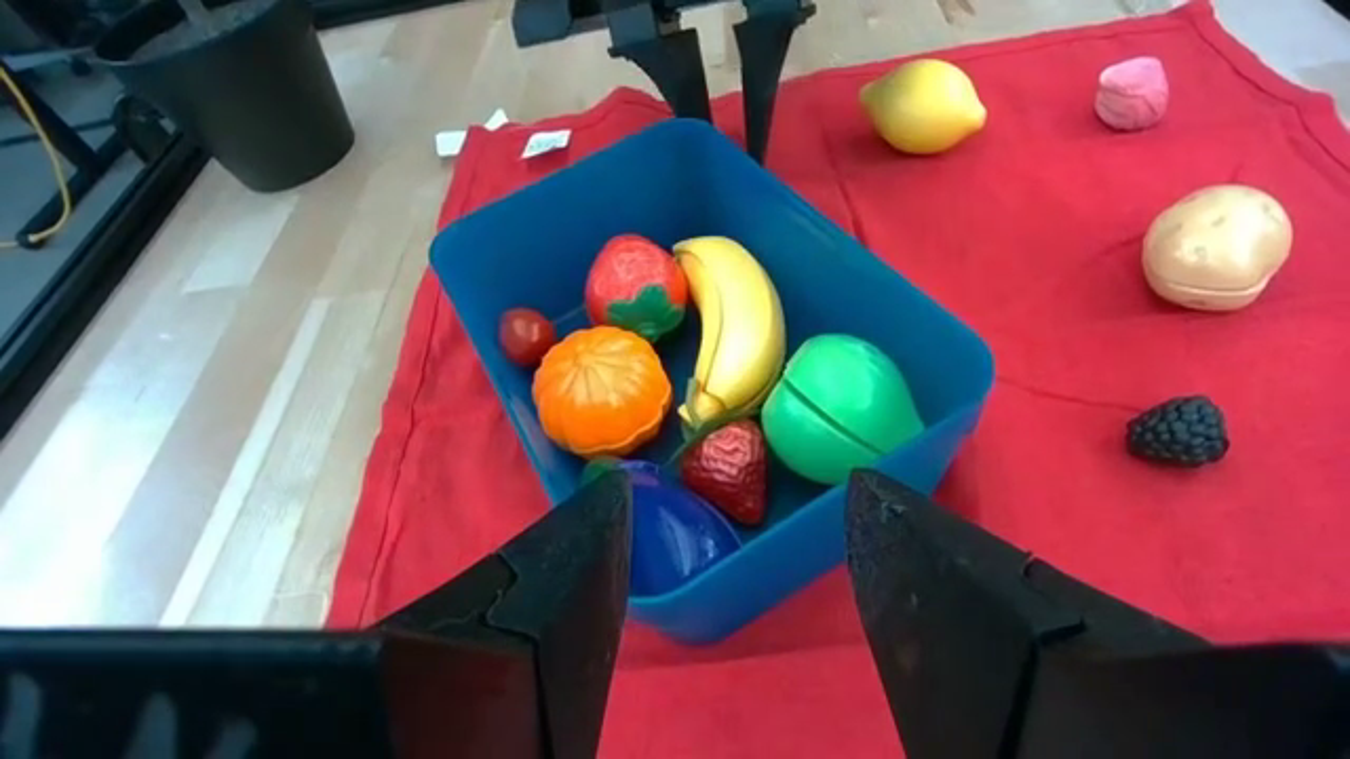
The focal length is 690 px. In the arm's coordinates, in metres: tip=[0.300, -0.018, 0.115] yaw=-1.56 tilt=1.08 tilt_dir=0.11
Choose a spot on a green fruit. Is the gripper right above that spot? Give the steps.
Green fruit: pixel (840, 405)
Going straight down, the gripper lands at: (789, 721)
Gap right in the picture ≈ 0.027 m
Gap up in the picture ≈ 0.078 m
Picture right, in the arm's axes = (cos(yaw), sin(yaw)) = (cos(-1.56), sin(-1.56)) = (0.011, -1.000)
Picture up, in the arm's axes = (-sin(yaw), cos(yaw)) = (1.000, 0.011)
Move = gap right · picture right + gap up · picture up = 0.027 · (0.011, -1.000) + 0.078 · (1.000, 0.011) = (0.078, -0.026) m
Target = tip + move = (0.300, -0.018) + (0.078, -0.026) = (0.378, -0.044) m
Length of the move = √(0.078² + (-0.026)²) = 0.082 m
Lined up (within 0.02 m)? 0.082 ≥ 0.02, so no
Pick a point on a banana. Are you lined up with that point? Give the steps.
Banana: pixel (737, 319)
Going straight down, the gripper lands at: (789, 721)
Gap right in the picture ≈ -0.005 m
Gap up in the picture ≈ 0.134 m
Picture right, in the arm's axes = (cos(yaw), sin(yaw)) = (cos(-1.56), sin(-1.56)) = (0.011, -1.000)
Picture up, in the arm's axes = (-sin(yaw), cos(yaw)) = (1.000, 0.011)
Move = gap right · picture right + gap up · picture up = -0.005 · (0.011, -1.000) + 0.134 · (1.000, 0.011) = (0.134, 0.006) m
Target = tip + move = (0.300, -0.018) + (0.134, 0.006) = (0.434, -0.012) m
Length of the move = √(0.134² + 0.006²) = 0.134 m
Lined up (within 0.02 m)? 0.134 ≥ 0.02, so no
